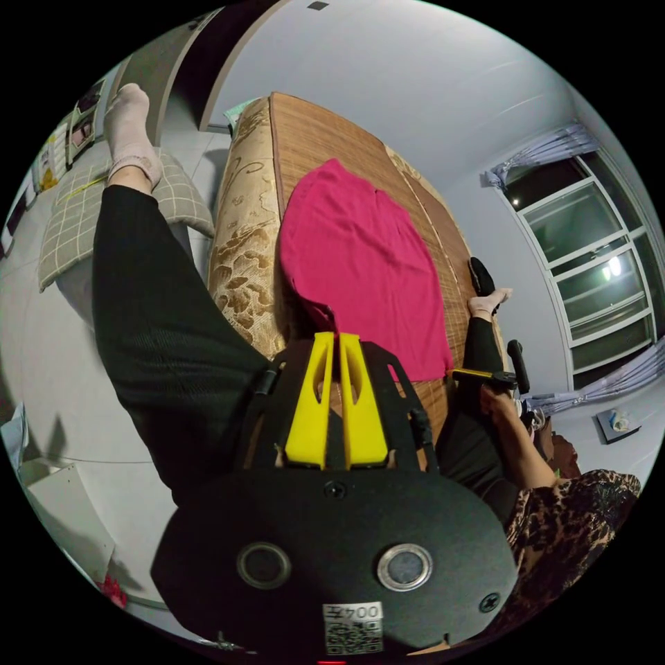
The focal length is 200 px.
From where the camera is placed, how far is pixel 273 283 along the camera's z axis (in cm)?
36.4

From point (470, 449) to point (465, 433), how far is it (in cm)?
6.5

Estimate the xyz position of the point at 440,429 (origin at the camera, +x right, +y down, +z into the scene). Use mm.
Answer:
(370, 317, 587)

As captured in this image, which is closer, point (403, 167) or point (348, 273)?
point (348, 273)

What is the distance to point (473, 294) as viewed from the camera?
122.2cm

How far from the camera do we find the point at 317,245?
44.3cm

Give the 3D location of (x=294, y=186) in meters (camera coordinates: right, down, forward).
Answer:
(-0.114, -0.432, 0.451)

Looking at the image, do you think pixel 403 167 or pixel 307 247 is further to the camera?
pixel 403 167

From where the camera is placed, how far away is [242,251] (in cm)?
36.7

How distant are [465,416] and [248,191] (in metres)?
0.98

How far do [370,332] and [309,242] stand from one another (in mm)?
265

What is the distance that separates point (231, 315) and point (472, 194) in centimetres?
364.3

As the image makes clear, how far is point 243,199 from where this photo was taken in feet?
1.29

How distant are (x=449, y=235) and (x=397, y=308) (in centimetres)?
127.7

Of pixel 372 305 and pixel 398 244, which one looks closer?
pixel 372 305

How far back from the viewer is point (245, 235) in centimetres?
37.3

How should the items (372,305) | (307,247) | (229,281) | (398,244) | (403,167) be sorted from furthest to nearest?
(403,167) → (398,244) → (372,305) → (307,247) → (229,281)

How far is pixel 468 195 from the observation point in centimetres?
212.7

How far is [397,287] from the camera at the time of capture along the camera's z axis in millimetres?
594

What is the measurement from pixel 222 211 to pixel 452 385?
3.266 feet

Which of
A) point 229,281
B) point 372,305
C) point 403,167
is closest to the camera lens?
point 229,281

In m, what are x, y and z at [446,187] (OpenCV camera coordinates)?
(1.824, -2.478, 2.312)

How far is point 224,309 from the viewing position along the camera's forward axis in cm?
35.1
